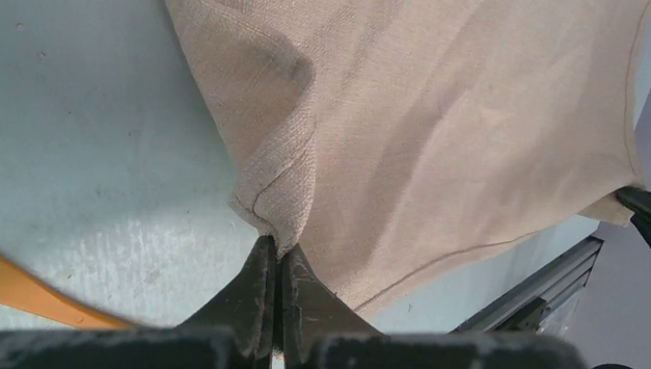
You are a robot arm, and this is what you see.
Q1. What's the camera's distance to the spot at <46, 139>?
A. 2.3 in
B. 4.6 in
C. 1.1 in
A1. B.

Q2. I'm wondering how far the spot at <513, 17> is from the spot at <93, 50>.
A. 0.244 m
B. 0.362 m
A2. A.

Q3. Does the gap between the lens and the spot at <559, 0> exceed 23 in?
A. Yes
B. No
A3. B.

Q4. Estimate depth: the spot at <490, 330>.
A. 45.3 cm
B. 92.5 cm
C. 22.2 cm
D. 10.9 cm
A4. A.

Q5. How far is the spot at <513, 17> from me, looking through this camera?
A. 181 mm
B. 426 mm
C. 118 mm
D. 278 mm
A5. D.

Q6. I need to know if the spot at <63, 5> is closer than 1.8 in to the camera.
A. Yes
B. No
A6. B.

